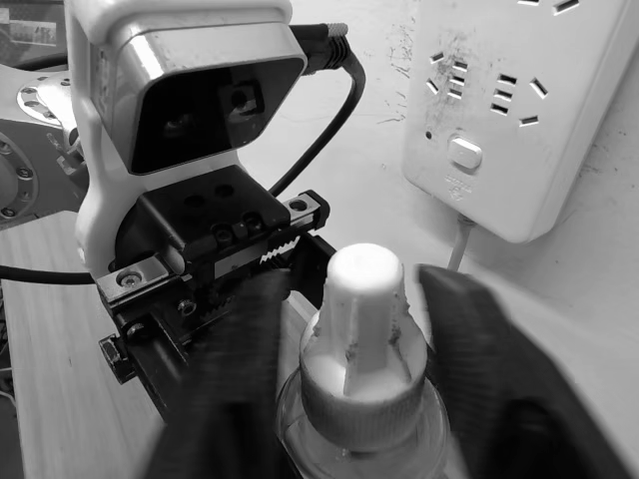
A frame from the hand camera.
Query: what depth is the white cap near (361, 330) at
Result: Approx. 0.073 m
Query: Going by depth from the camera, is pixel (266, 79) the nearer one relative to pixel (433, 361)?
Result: No
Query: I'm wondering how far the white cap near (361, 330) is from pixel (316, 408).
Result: Approx. 0.023 m
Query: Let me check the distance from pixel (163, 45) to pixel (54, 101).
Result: Approx. 0.144 m
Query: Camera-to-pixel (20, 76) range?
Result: Approx. 0.190 m
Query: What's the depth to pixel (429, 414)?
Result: Approx. 0.093 m
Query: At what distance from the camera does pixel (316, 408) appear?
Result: Approx. 0.083 m
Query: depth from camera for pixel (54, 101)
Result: Approx. 0.184 m
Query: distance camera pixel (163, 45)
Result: Approx. 0.079 m
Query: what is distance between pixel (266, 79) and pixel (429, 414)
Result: Approx. 0.092 m
